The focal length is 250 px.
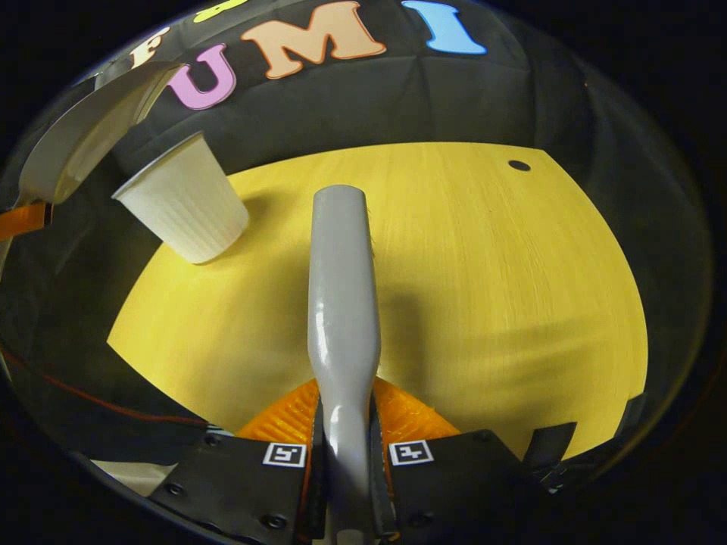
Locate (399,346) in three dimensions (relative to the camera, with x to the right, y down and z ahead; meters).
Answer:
(0.037, 0.082, 0.236)

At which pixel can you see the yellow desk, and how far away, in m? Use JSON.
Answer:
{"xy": [466, 288], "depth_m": 0.263}

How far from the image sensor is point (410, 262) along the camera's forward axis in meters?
0.305

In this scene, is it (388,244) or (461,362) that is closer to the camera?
(461,362)

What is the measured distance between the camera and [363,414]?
0.085 metres

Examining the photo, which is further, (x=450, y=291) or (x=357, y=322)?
(x=450, y=291)

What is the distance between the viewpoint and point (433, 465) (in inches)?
2.00

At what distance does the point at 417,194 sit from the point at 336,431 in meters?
0.400

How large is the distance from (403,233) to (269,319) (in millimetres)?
220

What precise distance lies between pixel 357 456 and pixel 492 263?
0.911 ft

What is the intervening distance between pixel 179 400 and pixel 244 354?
0.144m

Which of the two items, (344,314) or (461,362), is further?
(461,362)

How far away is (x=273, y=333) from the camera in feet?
0.915

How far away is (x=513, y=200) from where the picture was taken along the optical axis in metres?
0.346

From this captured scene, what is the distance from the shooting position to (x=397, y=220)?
36.1cm

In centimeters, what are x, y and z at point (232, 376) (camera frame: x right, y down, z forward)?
(-15.7, 14.1, 24.7)

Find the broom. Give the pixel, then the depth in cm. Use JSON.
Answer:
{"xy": [342, 303], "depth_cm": 10.5}

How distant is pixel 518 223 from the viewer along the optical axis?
0.311 m

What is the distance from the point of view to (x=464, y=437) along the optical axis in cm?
6.3
